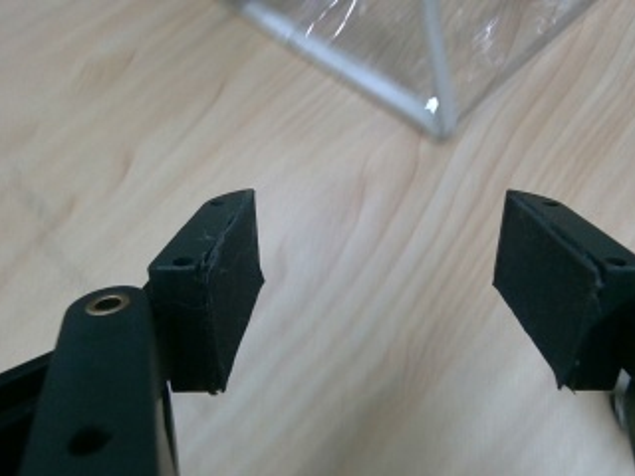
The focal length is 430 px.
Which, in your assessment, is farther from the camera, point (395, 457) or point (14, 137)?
point (14, 137)

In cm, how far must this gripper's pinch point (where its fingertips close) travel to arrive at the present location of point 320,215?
8.9

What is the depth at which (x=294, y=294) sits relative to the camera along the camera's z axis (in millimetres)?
180

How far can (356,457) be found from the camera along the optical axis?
0.498ft

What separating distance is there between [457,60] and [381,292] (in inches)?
5.31

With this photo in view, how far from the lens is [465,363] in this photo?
0.159 meters

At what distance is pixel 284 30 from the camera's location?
0.244 m

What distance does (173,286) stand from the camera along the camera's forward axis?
0.253 ft

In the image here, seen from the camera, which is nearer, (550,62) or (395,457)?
(395,457)

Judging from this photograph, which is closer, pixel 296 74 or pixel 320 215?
pixel 320 215

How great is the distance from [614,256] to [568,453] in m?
0.107

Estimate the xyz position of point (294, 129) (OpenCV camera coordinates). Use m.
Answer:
(-0.011, -0.054, 0.216)

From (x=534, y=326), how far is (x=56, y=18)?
0.320 metres

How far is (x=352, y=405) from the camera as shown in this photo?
15.8 centimetres

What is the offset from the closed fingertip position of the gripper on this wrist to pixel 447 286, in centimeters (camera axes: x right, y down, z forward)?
(3.9, 2.4, 6.6)

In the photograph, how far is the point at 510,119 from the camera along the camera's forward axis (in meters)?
0.202

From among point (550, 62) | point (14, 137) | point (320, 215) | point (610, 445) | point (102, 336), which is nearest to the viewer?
point (102, 336)

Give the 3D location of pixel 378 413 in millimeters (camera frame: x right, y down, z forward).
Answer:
(22, 64, 156)

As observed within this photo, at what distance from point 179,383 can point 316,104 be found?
0.559 ft

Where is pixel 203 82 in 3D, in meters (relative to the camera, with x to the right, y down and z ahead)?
(-0.061, -0.084, 0.237)

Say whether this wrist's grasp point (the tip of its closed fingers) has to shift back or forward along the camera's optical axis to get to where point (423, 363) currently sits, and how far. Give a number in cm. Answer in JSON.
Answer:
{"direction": "forward", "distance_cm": 5.4}

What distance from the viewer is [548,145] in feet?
0.634

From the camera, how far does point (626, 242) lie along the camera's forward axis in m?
0.169

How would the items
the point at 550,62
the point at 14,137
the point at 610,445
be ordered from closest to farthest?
the point at 610,445 → the point at 550,62 → the point at 14,137

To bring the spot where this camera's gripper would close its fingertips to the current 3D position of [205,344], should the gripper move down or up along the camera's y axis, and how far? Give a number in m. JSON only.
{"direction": "down", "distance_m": 0.024}

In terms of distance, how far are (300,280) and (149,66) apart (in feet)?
0.517

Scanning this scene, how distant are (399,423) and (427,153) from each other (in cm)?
11.9
